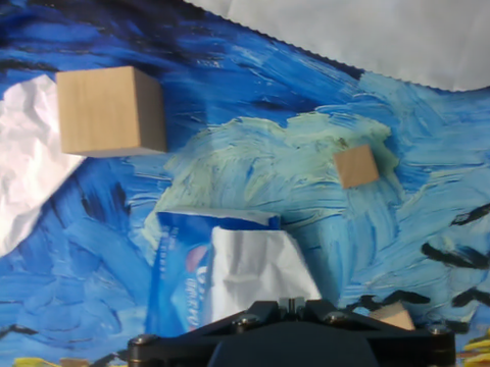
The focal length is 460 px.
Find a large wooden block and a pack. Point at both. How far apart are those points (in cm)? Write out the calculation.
Large wooden block: pixel (110, 110), depth ~ 33.9 cm
Pack: pixel (178, 280), depth ~ 34.4 cm
Gap in the image plane ~ 13.5 cm
Depth gap = 34.4 - 33.9 = 0.5 cm
Straight-line distance = sqrt(gap in the image plane**2 + depth gap**2) = sqrt(13.5**2 + 0.5**2) = 13.5 cm
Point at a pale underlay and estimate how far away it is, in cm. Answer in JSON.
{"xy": [419, 41], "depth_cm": 38.6}
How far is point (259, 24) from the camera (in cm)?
38.6
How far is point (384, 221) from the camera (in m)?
0.389
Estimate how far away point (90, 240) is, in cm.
39.4
